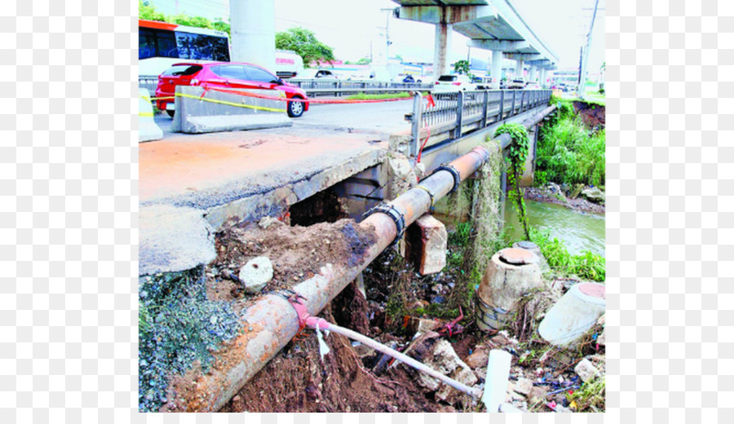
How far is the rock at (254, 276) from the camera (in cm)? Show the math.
Endpoints: (256, 256), (256, 293)
Actual size ≈ 22.9 cm
Size in the image = 293 - 256 = 37 px
Focal length ≈ 470 px
Depth = focal length * actual size / size in the image = 470 * 22.9 / 37 = 290.9 cm
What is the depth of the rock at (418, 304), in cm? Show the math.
Endpoints: (408, 304), (429, 304)
Actual size ≈ 29.8 cm
Size in the image = 429 - 408 = 21 px
Depth = focal length * actual size / size in the image = 470 * 29.8 / 21 = 667.0 cm
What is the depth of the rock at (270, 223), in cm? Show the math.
Endpoints: (257, 224), (284, 222)
Actual size ≈ 22.9 cm
Size in the image = sqrt((284 - 257)^2 + (224 - 222)^2) = 27 px
Depth = focal length * actual size / size in the image = 470 * 22.9 / 27 = 398.6 cm
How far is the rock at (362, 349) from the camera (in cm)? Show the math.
Endpoints: (351, 343), (373, 355)
Actual size ≈ 23.2 cm
Size in the image = sqrt((373 - 351)^2 + (355 - 343)^2) = 25 px
Depth = focal length * actual size / size in the image = 470 * 23.2 / 25 = 436.2 cm
